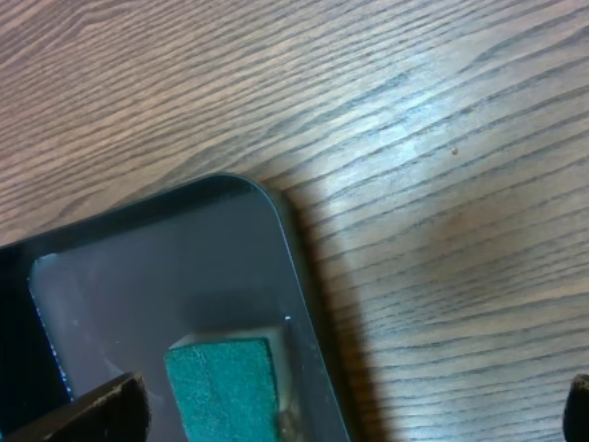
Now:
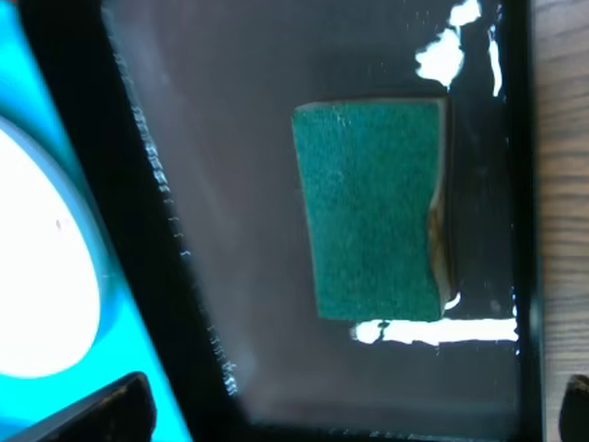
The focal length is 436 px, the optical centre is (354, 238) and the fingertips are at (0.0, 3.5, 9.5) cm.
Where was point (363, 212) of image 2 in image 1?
[230, 421]
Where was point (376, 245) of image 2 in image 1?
out of view
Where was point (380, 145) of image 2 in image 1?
[231, 371]
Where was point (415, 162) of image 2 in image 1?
[256, 382]
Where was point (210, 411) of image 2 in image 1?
out of view
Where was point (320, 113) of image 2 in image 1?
[184, 352]
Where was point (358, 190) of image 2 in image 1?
[222, 405]
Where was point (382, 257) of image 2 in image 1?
out of view
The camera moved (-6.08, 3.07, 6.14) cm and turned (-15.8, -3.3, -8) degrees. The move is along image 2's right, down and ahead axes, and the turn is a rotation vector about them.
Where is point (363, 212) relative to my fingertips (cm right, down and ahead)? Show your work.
In image 1: (230, 421)
Lens distortion: small
With the camera's turn undone = (230, 421) rotated by (15.8, 3.3, 8) degrees = (250, 275)
Shift in x = 250 - 363 = -113 px
Pixels from centre = 250 - 354 = -104 px
Depth = (focal length × move right - pixels from centre × move ahead) / shift = (436 × (-6.08) - (-104) × 6.14) / (-113) = (-2650.88 - (-638.56)) / (-113) = -2012.32 / (-113) = 17.8 cm
Right of the camera = (x - centre x) × depth / focal length = (363 - 354) × 17.8 / 436 = 0.4 cm
Down from the camera = (y - centre y) × depth / focal length = (212 - 238) × 17.8 / 436 = -1.1 cm
From the fingertips = (right, down, depth) - fingertips = (0.4, -1.1, 17.8) - (0.0, 3.5, 9.5) = (0.4, -4.6, 8.3) cm
Between the fingers? no
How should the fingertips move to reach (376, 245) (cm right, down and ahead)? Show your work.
In image 1: out of view, so can't triangulate
Estimated depth ≈ 17.6 cm
Right of the camera = (x - centre x) × depth / focal length = (376 - 354) × 17.6 / 436 = 0.9 cm
Down from the camera = (y - centre y) × depth / focal length = (245 - 238) × 17.6 / 436 = 0.3 cm
From the fingertips = (right, down, depth) - fingertips = (0.9, 0.3, 17.6) - (0.0, 3.5, 9.5) = (0.9, -3.2, 8.1) cm
Between the fingers? no
